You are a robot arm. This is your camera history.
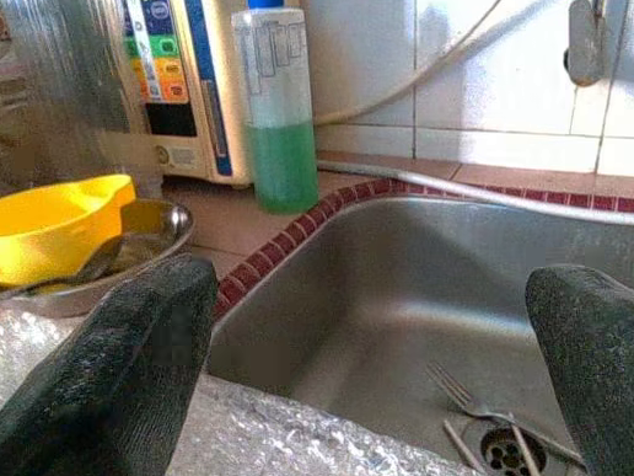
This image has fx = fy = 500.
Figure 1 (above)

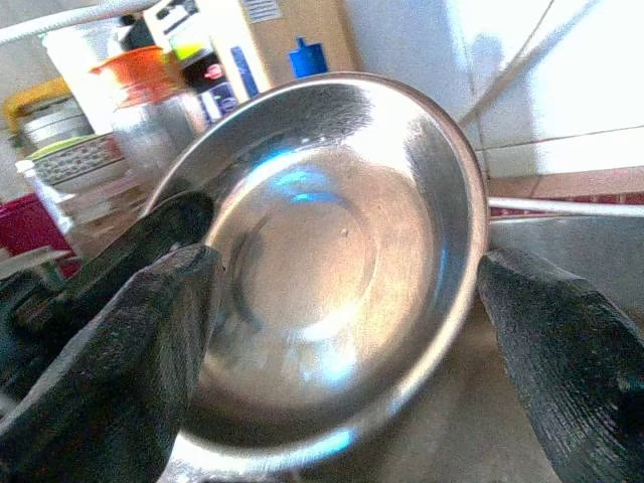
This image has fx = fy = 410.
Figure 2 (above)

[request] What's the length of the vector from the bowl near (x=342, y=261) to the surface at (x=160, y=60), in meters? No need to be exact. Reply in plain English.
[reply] The distance from the bowl near (x=342, y=261) to the surface at (x=160, y=60) is 0.32 m.
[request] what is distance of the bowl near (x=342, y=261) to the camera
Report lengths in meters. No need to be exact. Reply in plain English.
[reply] The bowl near (x=342, y=261) lies at roughly 0.18 m from the camera.
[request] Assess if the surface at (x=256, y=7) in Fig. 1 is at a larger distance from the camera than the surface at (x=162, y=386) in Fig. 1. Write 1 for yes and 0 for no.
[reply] 1
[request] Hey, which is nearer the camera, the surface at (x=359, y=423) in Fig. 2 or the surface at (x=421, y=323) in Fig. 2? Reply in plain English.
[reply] The nearer to the camera, of the surface at (x=359, y=423) in Fig. 2 and the surface at (x=421, y=323) in Fig. 2, is the surface at (x=359, y=423) in Fig. 2.
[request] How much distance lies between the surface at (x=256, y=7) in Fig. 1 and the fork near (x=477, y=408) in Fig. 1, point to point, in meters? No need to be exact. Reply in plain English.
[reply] The segment joining the surface at (x=256, y=7) in Fig. 1 and the fork near (x=477, y=408) in Fig. 1 has a length of 0.38 m.
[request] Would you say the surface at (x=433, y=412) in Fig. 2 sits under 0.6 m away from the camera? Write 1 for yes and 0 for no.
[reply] 1
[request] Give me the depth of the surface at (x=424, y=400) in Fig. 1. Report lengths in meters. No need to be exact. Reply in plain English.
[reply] The surface at (x=424, y=400) in Fig. 1 is at a depth of 0.44 m.
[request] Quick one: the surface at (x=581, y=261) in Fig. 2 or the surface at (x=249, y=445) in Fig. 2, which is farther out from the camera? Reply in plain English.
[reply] Measured from the camera, the farther of the surface at (x=249, y=445) in Fig. 2 and the surface at (x=581, y=261) in Fig. 2 is the surface at (x=581, y=261) in Fig. 2.
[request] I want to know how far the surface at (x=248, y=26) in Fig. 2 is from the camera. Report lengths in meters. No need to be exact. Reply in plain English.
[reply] In camera coordinates, the surface at (x=248, y=26) in Fig. 2 has a depth of 0.34 m.
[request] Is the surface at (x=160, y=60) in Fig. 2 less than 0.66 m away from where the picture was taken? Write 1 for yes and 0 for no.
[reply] 1
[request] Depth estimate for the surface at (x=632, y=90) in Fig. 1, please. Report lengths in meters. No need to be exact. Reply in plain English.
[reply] The surface at (x=632, y=90) in Fig. 1 is at a depth of 0.44 m.
